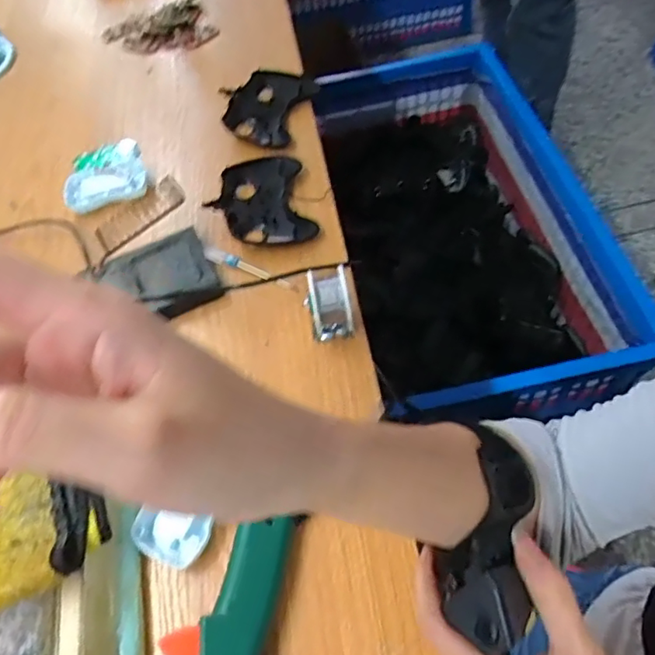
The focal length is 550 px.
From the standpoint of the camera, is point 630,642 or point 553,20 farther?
point 553,20

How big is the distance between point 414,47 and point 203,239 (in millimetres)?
1936

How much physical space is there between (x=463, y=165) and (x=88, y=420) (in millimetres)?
1253

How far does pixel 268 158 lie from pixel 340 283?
0.223 meters

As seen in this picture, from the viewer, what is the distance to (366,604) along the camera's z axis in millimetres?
374

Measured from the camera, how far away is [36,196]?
629mm

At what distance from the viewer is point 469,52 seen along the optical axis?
4.114ft

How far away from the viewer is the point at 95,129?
0.711m

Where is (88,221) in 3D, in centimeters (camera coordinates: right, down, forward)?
(-26.2, -11.7, 59.8)

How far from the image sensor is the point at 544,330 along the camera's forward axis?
104.0 cm

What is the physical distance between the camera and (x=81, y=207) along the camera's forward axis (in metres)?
0.597

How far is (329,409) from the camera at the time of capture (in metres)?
0.452

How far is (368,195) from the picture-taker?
3.988 feet

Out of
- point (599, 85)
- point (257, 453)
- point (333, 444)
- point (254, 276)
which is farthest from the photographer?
point (599, 85)

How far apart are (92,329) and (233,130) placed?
0.565 meters

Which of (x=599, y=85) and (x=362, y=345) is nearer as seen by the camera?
(x=362, y=345)

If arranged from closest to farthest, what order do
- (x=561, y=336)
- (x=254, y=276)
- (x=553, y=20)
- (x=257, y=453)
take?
(x=257, y=453) < (x=254, y=276) < (x=561, y=336) < (x=553, y=20)

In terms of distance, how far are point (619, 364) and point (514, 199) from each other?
0.528 meters

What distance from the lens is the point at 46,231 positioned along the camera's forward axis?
586mm

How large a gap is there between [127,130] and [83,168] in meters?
0.091

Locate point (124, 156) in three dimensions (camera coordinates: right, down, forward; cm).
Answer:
(-23.7, -20.0, 63.4)

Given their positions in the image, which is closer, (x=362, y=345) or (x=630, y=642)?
(x=630, y=642)

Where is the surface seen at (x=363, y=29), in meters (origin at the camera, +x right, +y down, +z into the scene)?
(0.133, -1.111, 2.002)
